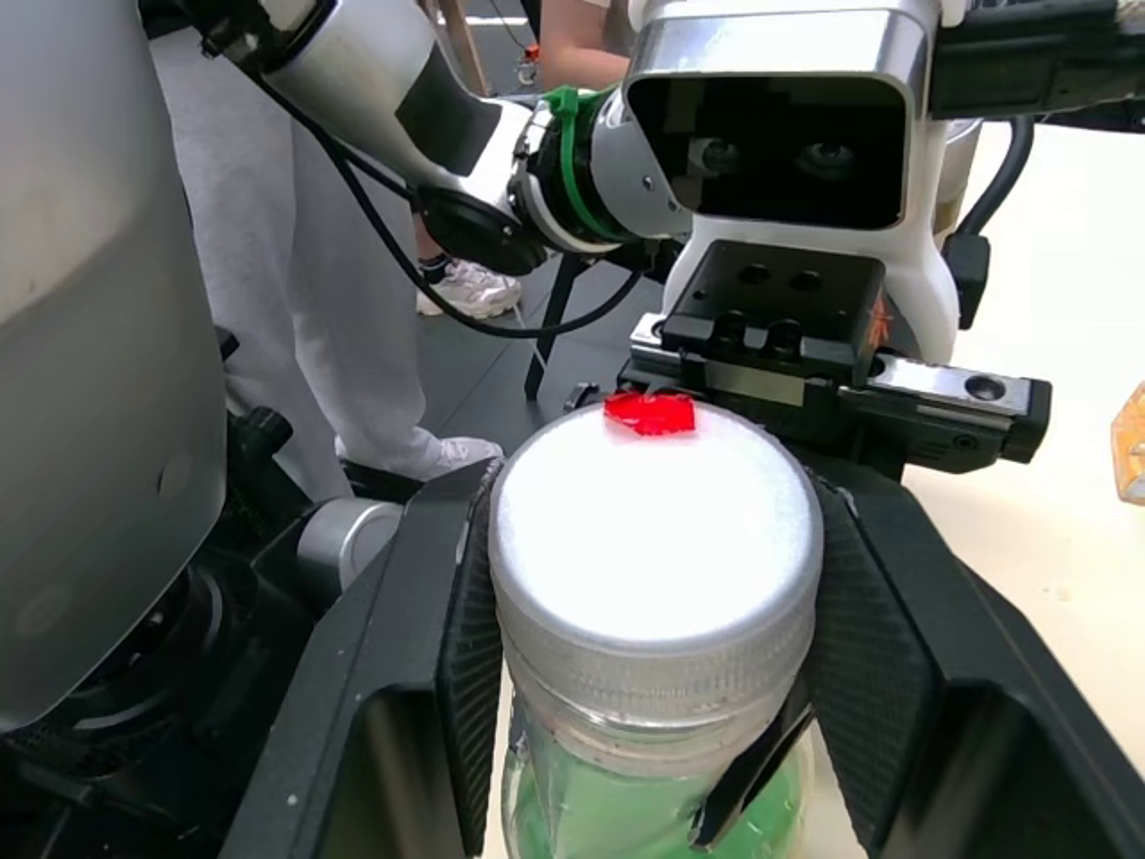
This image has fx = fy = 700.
Question: How wide should I open the fingers to get around the white cap?
Answer: 3.5 centimeters

Question: Depth to the white cap, please.
Answer: 7.8 centimeters

